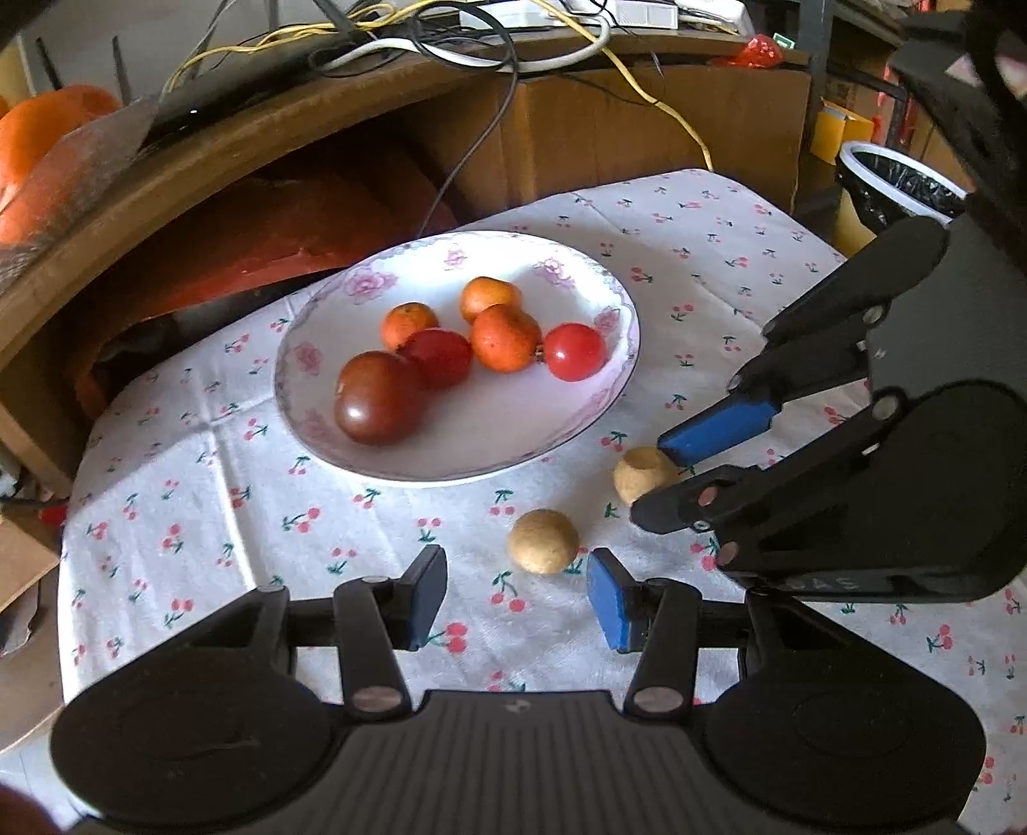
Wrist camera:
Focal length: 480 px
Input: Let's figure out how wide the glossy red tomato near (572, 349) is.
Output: 0.030 m
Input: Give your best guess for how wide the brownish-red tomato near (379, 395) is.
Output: 0.040 m
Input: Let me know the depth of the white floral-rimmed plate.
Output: 0.223 m
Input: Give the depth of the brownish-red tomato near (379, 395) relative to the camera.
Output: 0.194 m
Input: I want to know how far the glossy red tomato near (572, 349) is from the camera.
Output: 0.213 m
